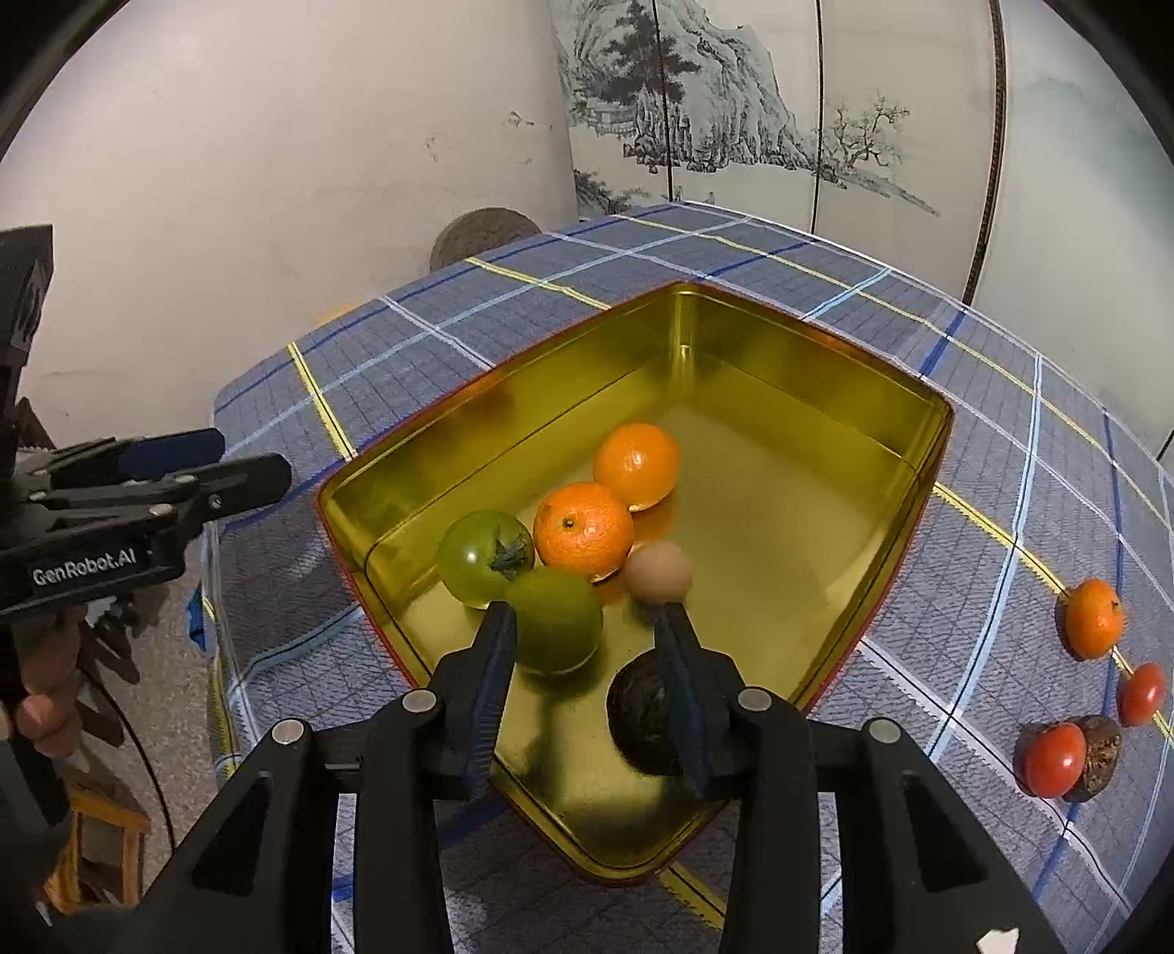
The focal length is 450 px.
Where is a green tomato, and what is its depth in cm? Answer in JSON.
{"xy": [486, 548], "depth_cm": 15.0}
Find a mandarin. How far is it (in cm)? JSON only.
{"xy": [585, 531], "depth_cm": 15.6}
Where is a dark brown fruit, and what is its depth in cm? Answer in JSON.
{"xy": [637, 700], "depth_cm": 12.1}
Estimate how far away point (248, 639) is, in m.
0.162
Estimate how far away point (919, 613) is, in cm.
14.5
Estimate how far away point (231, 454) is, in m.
0.264
